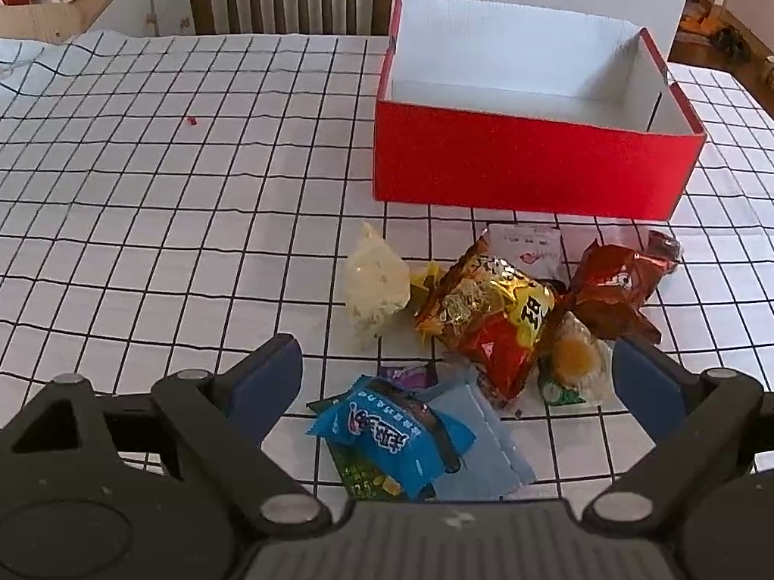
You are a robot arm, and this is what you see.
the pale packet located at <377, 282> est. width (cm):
4.4
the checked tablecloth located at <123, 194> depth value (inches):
19.1
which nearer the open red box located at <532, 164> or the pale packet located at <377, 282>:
pale packet
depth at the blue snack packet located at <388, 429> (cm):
30.3
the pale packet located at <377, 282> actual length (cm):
8.1
